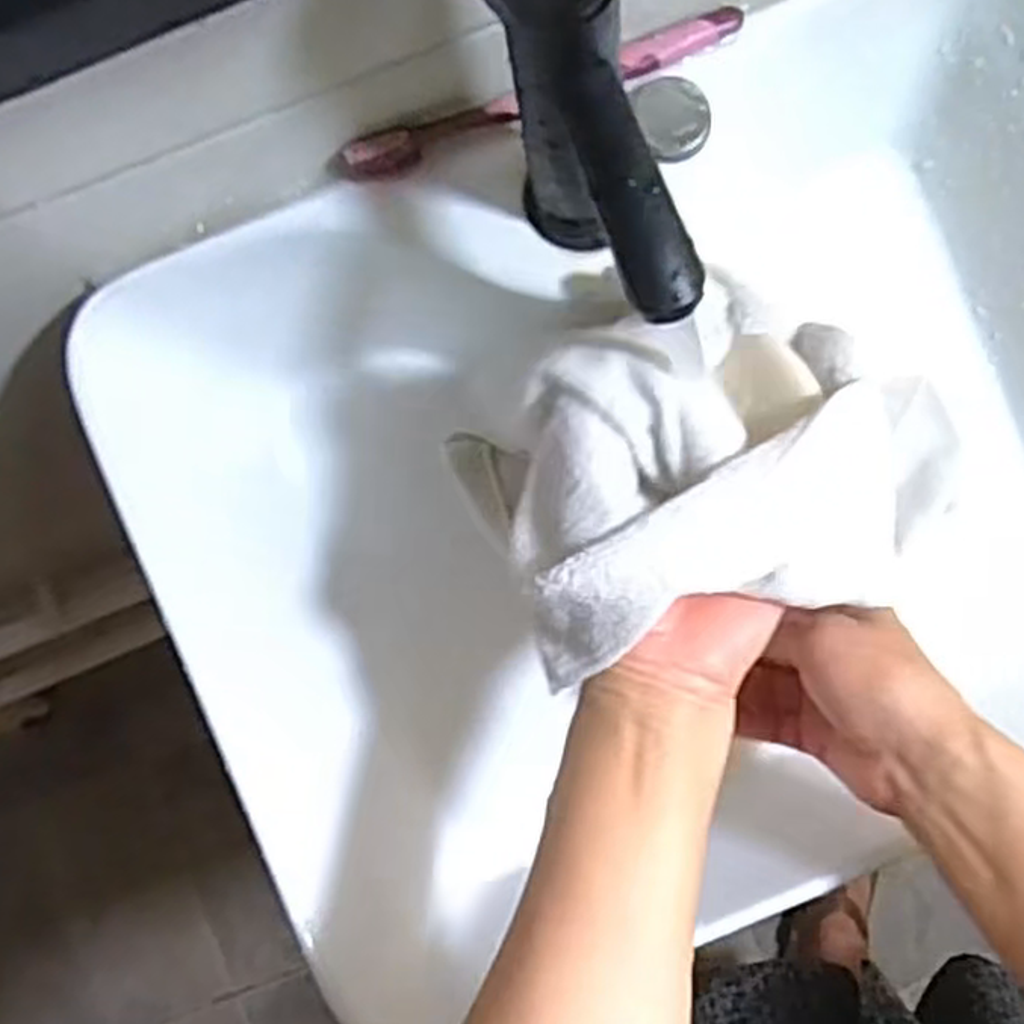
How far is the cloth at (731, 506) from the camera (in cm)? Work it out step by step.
Edges: (514, 571), (929, 386)
Physical span parallel to the image plane ≈ 17.8 cm
Span in pixels = sqrt((929 - 514)^2 + (571 - 386)^2) = 454 px
Focal length ≈ 1100 px
Distance from the camera = focal length * physical span / span in pixels = 1100 * 17.8 / 454 = 43.1 cm
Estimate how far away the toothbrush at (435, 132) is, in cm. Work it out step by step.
Edges: (334, 172), (741, 27)
Physical span parallel to the image plane ≈ 18.9 cm
Span in pixels = sqrt((741 - 334)^2 + (172 - 27)^2) = 432 px
Distance from the camera = focal length * physical span / span in pixels = 1100 * 18.9 / 432 = 48.1 cm
